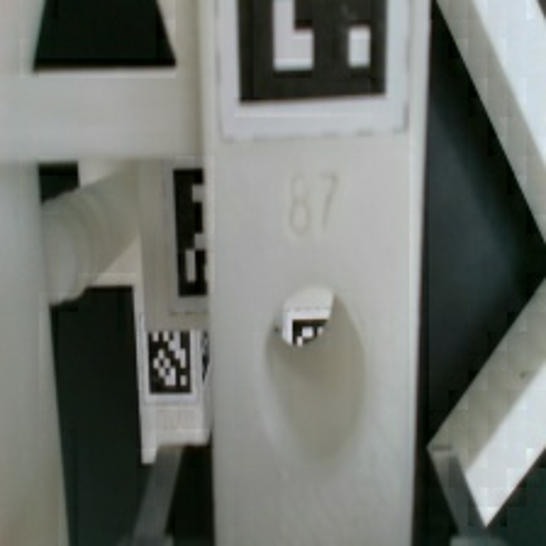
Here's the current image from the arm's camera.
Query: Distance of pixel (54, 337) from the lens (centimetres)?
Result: Maybe 21 cm.
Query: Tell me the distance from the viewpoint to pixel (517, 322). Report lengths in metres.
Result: I'd estimate 0.21 m.
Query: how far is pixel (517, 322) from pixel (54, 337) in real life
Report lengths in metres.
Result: ~0.25 m
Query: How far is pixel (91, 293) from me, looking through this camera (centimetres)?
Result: Approximately 21 cm.
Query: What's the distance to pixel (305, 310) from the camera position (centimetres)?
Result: 18 cm, roughly.
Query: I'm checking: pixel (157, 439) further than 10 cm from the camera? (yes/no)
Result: yes
